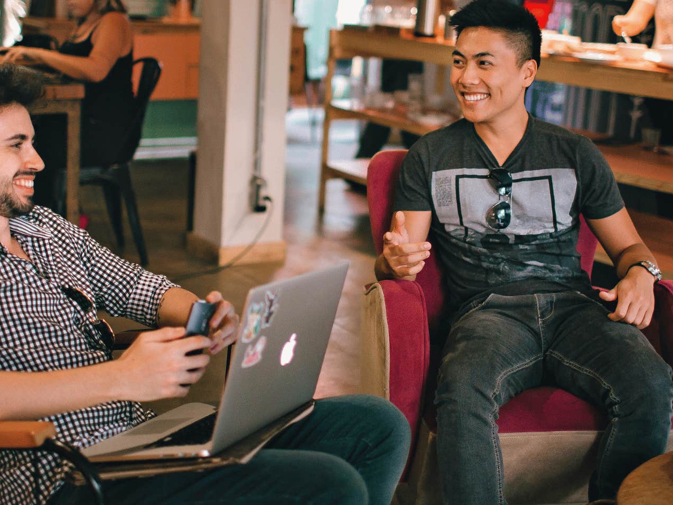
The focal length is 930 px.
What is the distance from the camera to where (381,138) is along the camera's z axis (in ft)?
20.8

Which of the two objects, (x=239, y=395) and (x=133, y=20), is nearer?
(x=239, y=395)

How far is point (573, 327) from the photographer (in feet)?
7.14

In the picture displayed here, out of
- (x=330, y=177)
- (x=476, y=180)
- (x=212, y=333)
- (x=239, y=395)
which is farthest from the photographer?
(x=330, y=177)

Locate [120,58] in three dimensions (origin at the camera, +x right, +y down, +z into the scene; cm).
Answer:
(-96, -86, 417)

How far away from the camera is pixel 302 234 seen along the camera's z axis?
509 cm

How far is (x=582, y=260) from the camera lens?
2548mm

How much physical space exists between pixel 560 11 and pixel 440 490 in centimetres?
492

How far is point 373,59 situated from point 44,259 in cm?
713

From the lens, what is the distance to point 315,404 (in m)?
1.79

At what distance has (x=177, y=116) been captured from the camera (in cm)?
729

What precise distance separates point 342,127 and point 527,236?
272 inches

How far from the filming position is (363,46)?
5412mm

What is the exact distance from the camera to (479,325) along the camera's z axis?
2.14 m

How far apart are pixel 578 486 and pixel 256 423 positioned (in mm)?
907

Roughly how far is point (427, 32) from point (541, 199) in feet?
9.39

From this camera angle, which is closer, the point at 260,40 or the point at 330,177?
the point at 260,40

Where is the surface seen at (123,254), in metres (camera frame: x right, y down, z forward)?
(-1.01, 0.01, 4.43)

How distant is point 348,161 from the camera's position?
576cm

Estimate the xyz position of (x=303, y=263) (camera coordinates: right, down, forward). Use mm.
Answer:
(-159, 53, 4534)

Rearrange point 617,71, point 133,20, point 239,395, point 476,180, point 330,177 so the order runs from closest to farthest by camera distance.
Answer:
1. point 239,395
2. point 476,180
3. point 617,71
4. point 330,177
5. point 133,20

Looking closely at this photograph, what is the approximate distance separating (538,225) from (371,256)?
7.91 ft
